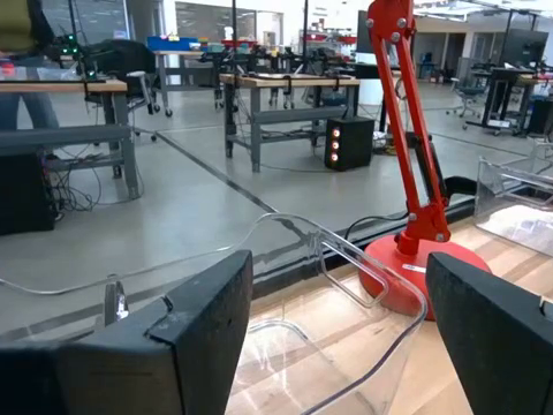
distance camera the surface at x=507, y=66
4.2 m.
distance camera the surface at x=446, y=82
4.7 m.
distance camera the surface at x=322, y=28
4.6 m.
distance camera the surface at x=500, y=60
4.2 m.
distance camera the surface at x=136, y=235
2.4 m.
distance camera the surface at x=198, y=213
2.7 m.
